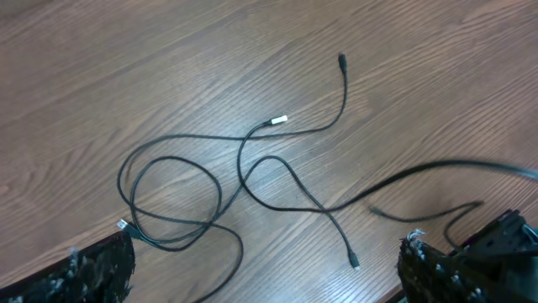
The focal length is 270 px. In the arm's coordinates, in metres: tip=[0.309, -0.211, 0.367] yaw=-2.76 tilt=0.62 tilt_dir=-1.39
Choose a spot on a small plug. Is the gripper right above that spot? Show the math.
Small plug: pixel (279, 120)
Spot straight below the gripper: (236, 205)
Error right in the picture ≈ 0.071 m
Error up in the picture ≈ 0.147 m
Picture right, in the arm's axes = (cos(yaw), sin(yaw)) = (cos(-2.76), sin(-2.76)) = (-0.928, -0.372)
Picture up, in the arm's axes = (-sin(yaw), cos(yaw)) = (0.372, -0.928)
Move = error right × picture right + error up × picture up = 0.071 × (-0.928, -0.372) + 0.147 × (0.372, -0.928) = (-0.011, -0.163) m
Goal = tip + move = (0.309, -0.211) + (-0.011, -0.163) = (0.298, -0.374) m
Length of the move = √((-0.011)² + (-0.163)²) = 0.163 m
Lined up (within 0.02 m)? 0.163 ≥ 0.02, so no
